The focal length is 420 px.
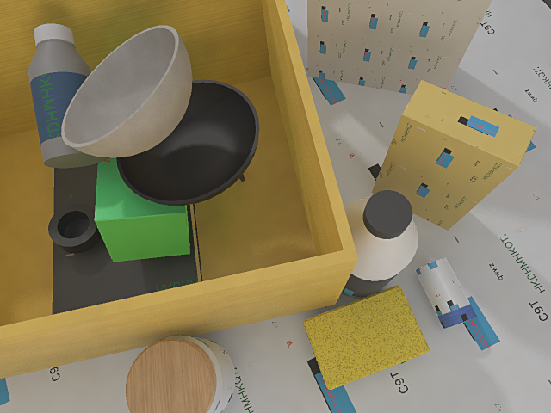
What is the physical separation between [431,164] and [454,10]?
14.9 cm

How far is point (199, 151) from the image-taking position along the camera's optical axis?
14.76 inches

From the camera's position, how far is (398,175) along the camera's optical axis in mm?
406

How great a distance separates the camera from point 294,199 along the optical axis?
47.6 centimetres

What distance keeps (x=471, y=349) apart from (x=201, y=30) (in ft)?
1.39

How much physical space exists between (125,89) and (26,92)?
7.78 inches

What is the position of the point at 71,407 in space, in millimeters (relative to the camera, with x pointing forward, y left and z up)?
(422, 206, -203)

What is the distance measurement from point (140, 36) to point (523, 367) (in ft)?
1.50

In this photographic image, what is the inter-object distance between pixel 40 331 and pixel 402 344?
0.30 metres

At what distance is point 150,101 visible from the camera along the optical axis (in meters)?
0.26

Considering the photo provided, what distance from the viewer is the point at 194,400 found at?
12.95 inches

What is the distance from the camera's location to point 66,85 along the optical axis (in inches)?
13.11

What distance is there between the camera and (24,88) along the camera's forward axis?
0.46 metres

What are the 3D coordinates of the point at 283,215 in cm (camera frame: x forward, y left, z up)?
(47.1, -0.9, -1.0)

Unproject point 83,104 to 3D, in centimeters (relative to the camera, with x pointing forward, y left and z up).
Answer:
(33.5, 15.5, 8.2)

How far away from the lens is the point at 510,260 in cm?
43.9

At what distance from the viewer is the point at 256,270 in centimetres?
23.2
